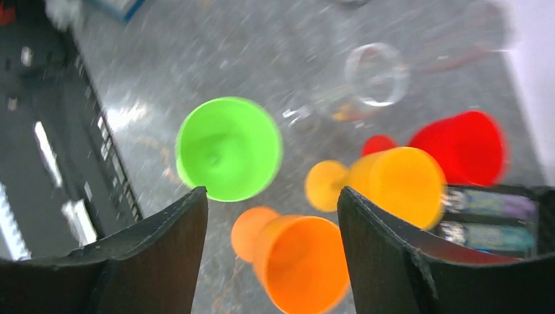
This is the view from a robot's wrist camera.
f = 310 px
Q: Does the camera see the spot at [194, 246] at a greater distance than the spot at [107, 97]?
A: no
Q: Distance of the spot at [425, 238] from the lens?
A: 84 mm
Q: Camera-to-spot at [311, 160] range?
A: 451 mm
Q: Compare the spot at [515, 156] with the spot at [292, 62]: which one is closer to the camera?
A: the spot at [292, 62]
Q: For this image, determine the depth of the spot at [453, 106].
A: 545 mm
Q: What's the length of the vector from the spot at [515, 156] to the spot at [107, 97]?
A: 691 mm
